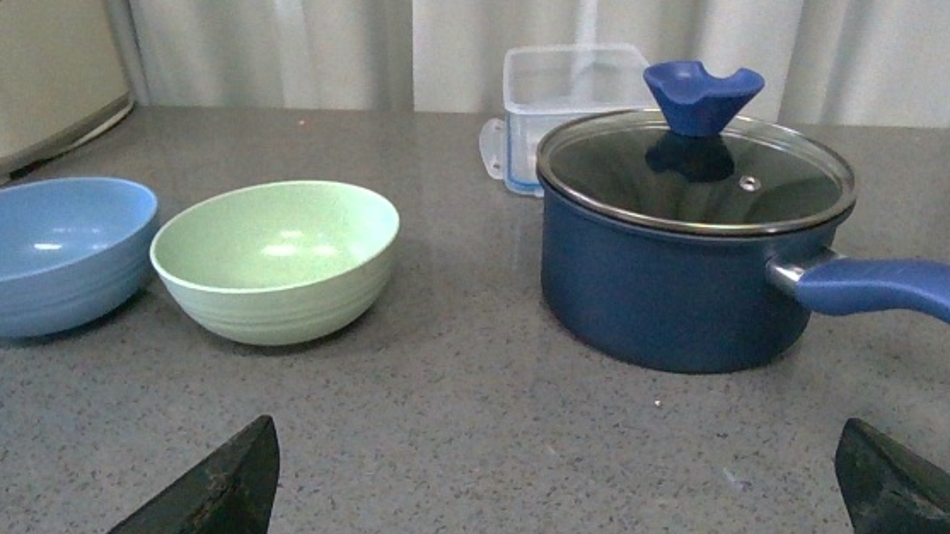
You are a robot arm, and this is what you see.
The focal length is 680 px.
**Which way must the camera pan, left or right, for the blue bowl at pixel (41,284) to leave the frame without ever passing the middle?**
Right.

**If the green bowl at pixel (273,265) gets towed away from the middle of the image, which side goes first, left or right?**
Left.

